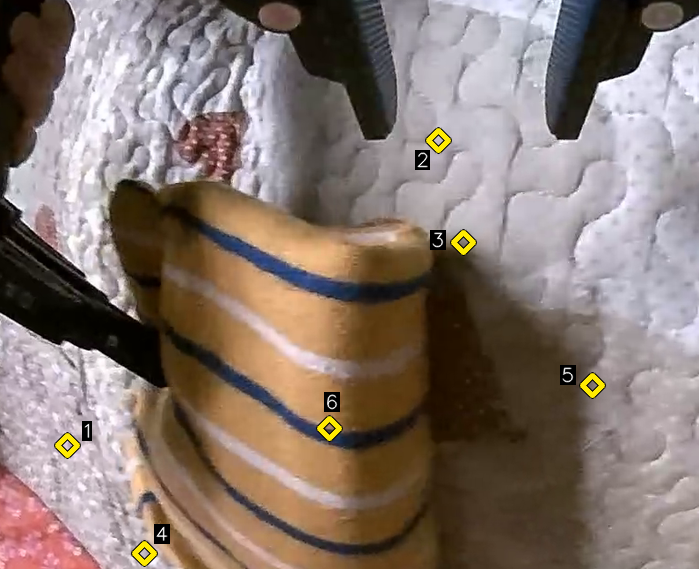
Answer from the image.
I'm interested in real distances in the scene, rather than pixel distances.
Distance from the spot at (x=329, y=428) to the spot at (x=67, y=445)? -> 19 inches
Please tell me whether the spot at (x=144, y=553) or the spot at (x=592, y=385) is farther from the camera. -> the spot at (x=144, y=553)
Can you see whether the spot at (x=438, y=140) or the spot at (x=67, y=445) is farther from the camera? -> the spot at (x=67, y=445)
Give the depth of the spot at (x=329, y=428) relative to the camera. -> 6 inches
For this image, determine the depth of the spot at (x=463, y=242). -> 7 inches
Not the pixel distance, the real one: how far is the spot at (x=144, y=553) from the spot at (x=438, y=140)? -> 17 inches
